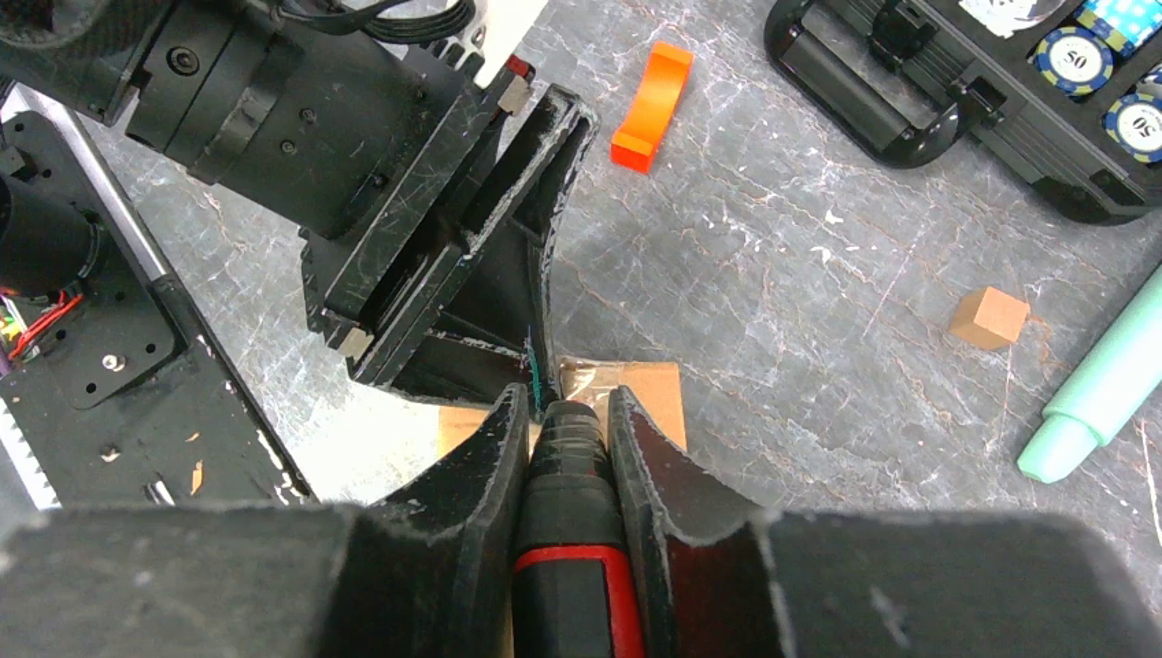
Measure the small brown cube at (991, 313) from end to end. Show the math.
True size ≈ 3.5 cm
Edges: (977, 347), (1001, 290)
Apparent size = √((1001 − 977)² + (347 − 290)²) = 62 px
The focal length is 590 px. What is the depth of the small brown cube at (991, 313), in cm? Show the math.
Depth = focal length × true size ÷ apparent size = 590 × 3.5 ÷ 62 = 33.3 cm
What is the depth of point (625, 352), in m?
0.355
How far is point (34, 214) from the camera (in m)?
0.321
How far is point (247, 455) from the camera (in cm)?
34.7
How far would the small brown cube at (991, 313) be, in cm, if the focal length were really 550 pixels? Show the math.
Depth = focal length × true size ÷ apparent size = 550 × 3.5 ÷ 62 = 31.0 cm
